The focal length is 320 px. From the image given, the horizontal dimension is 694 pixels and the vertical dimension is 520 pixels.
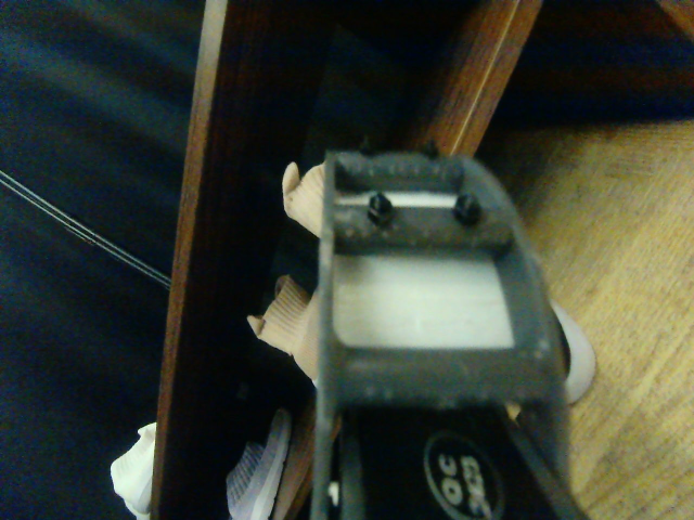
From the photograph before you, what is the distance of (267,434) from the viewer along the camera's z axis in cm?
36.0

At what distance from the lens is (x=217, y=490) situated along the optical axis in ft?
1.135

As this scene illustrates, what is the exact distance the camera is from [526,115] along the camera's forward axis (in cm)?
30.0

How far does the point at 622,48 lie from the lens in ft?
0.514

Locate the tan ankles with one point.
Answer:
(284, 321)

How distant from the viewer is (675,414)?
127mm

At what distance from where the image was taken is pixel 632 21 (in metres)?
0.139

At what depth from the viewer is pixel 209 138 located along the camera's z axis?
170 mm

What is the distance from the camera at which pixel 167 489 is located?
282 millimetres
